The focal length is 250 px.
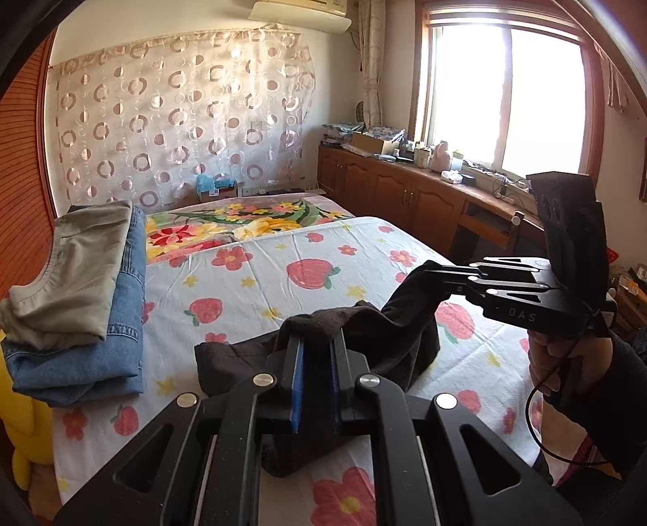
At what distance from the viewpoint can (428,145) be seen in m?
1.76

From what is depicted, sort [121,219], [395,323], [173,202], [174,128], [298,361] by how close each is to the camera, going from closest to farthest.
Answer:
[298,361], [395,323], [121,219], [174,128], [173,202]

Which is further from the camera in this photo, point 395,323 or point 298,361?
point 395,323

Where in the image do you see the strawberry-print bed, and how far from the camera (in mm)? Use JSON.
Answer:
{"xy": [259, 283], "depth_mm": 357}

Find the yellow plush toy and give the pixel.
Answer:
(18, 405)

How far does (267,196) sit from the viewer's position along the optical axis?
5.050 feet

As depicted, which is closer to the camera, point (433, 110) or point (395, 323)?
point (395, 323)

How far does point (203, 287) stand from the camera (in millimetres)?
340

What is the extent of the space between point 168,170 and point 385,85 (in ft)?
6.63

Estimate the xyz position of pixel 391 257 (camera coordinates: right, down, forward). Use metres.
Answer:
(0.134, -0.028, 0.447)

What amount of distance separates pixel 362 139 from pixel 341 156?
0.26m

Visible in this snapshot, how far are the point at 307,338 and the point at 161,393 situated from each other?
201mm

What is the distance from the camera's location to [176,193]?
69.84 inches

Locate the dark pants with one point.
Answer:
[239,360]

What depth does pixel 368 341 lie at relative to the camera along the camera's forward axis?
5.61 inches

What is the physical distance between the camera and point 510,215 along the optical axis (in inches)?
38.10

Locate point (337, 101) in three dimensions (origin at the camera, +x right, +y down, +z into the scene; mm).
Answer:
(184, -1651, 2007)

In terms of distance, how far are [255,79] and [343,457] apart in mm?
2288

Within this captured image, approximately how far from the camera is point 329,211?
141.1 centimetres

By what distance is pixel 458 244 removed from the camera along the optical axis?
4.524 feet
